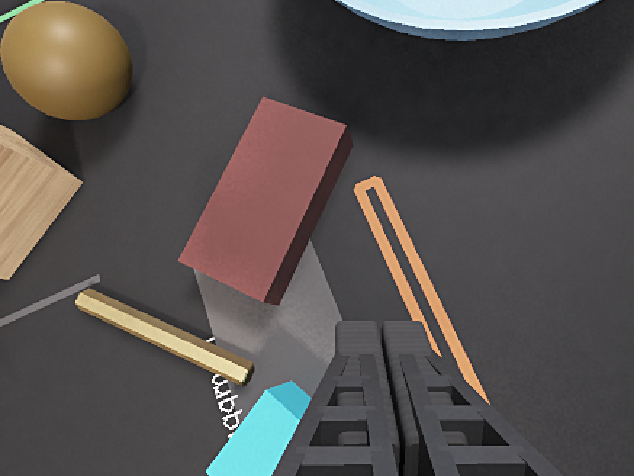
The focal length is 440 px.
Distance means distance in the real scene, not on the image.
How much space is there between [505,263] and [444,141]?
1.83 inches

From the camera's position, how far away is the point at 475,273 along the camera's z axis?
14.0cm

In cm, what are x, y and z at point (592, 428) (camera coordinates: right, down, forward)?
(7.8, 5.3, 12.5)

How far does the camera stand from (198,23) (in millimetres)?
186

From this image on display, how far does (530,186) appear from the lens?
5.59 inches

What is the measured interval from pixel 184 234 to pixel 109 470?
0.266ft

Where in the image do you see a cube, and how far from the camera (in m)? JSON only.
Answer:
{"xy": [258, 444], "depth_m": 0.119}

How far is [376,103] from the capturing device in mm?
160

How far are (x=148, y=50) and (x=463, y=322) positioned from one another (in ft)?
0.552

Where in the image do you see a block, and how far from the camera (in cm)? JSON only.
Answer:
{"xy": [269, 200], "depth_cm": 14.3}

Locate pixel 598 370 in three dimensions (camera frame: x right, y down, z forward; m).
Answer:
(0.082, 0.038, 0.128)

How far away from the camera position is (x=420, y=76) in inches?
6.25

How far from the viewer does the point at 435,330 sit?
0.140 m

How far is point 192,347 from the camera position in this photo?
0.487 ft

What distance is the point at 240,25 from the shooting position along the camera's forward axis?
18.1 centimetres

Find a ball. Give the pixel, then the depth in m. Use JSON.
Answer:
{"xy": [66, 60], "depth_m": 0.149}
